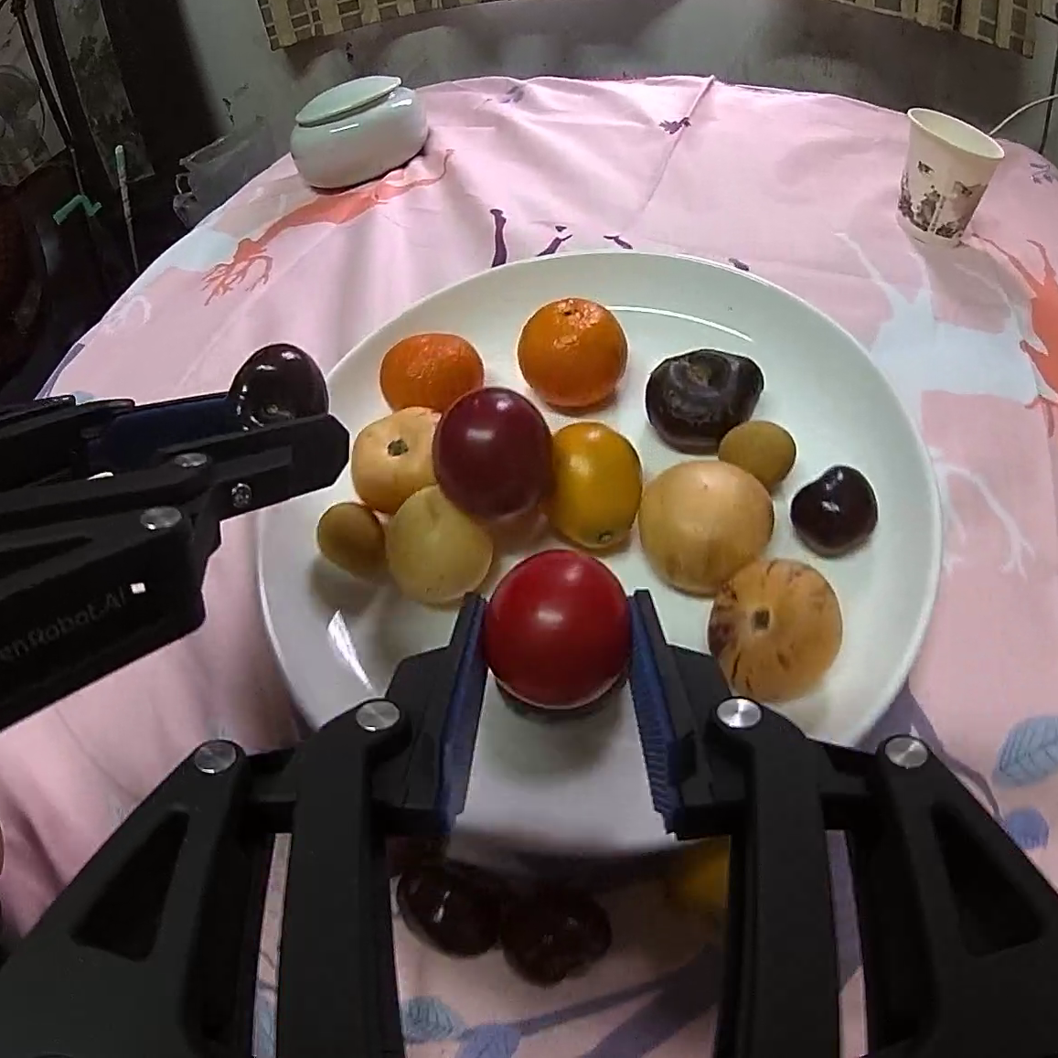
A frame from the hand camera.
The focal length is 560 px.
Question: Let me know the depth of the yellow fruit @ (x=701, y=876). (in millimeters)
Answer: 117mm

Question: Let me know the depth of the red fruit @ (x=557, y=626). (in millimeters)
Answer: 105mm

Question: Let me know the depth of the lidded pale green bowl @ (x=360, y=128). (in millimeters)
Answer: 418mm

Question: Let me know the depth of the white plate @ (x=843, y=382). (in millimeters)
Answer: 212mm

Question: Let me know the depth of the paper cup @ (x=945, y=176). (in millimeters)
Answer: 261mm

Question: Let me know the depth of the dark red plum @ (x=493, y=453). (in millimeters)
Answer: 167mm

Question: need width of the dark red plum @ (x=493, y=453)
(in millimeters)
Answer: 38mm

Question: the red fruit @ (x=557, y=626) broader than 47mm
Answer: no

